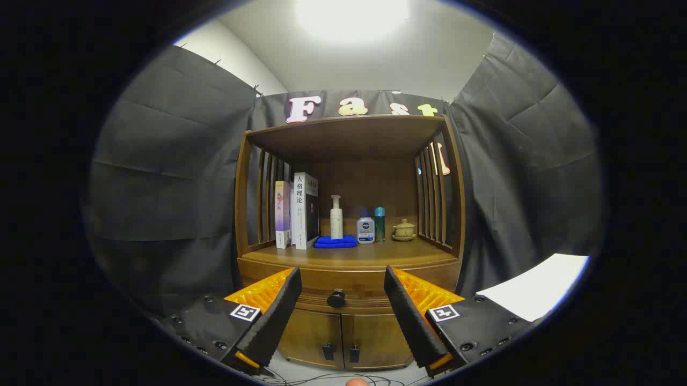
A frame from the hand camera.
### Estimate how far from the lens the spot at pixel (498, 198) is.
80.9 cm

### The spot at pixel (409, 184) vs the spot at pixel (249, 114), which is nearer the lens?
The spot at pixel (409, 184)

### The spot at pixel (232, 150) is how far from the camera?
93.6 cm

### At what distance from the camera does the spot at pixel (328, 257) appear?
43.6 cm

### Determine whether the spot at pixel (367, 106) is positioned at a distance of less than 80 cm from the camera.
No

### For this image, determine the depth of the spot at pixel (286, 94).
127.6 cm

